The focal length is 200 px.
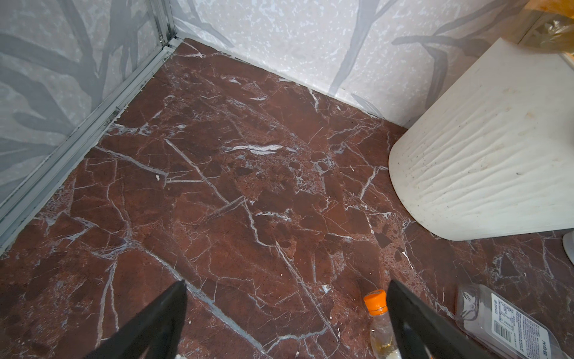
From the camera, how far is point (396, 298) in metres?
0.09

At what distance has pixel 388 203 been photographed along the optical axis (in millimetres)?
370

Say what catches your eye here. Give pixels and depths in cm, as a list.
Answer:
- orange-capped bottle (377, 313): 25.0 cm

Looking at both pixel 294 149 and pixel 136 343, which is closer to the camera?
pixel 136 343

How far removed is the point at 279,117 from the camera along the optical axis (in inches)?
15.40

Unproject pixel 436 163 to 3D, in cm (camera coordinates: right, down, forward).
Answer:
(22.4, -2.1, 30.0)

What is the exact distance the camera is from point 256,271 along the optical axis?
10.63 inches

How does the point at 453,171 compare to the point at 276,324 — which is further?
the point at 453,171

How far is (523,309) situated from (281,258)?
437mm

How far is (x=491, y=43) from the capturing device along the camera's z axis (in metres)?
0.34

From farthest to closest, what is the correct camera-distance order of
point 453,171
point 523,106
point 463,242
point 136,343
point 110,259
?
1. point 463,242
2. point 453,171
3. point 110,259
4. point 523,106
5. point 136,343

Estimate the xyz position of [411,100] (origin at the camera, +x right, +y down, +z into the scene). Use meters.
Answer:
(0.280, -0.163, 0.448)

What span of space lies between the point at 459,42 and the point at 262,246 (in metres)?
0.46

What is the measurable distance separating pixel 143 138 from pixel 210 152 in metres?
0.10

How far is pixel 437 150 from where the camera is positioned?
11.72 inches

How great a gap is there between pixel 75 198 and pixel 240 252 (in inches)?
8.54

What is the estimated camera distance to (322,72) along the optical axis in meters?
0.45

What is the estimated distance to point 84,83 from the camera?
12.95 inches
